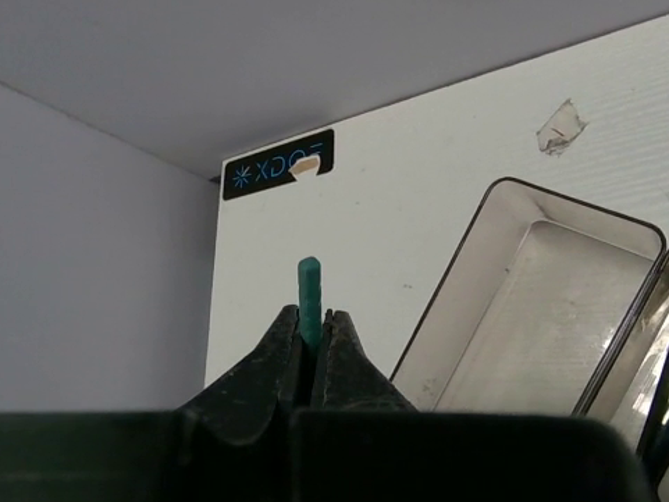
Work out whether the green chopstick at column 309, row 287 or the spot at pixel column 86, row 366 is the more distant one.
Seen from the camera, of the green chopstick at column 309, row 287 and the spot at pixel column 86, row 366 the further one is the spot at pixel column 86, row 366.

Range to the black label at column 277, row 167?
The black label at column 277, row 167 is at a depth of 16.6 inches.

What's the as-the-crow-flies distance from the spot at pixel column 391, row 210 to the green chopstick at column 309, row 287?
Measured point to point, the spot at pixel column 391, row 210 and the green chopstick at column 309, row 287 are 9.1 inches apart.

how far past the spot at pixel column 523, row 207 is the spot at pixel column 391, row 210, depth-wise
The additional distance from the camera to the spot at pixel column 391, row 210, beyond the spot at pixel column 523, row 207, is 2.9 inches.

What is the depth value of the spot at pixel column 344, row 41?
The camera's distance to the spot at pixel column 344, row 41 comes out to 12.5 inches.

Does the spot at pixel column 658, row 38 appear closer to the camera than the spot at pixel column 358, row 132 in this picture?
yes

I'd like the distance from the camera to the spot at pixel column 456, row 78.
The distance from the camera to the spot at pixel column 456, row 78 is 13.6 inches.

Say how far the spot at pixel column 344, row 41 is from the spot at pixel column 358, row 132.
distance from the spot at pixel column 344, row 41 to the spot at pixel column 358, row 132 is roughly 3.1 inches

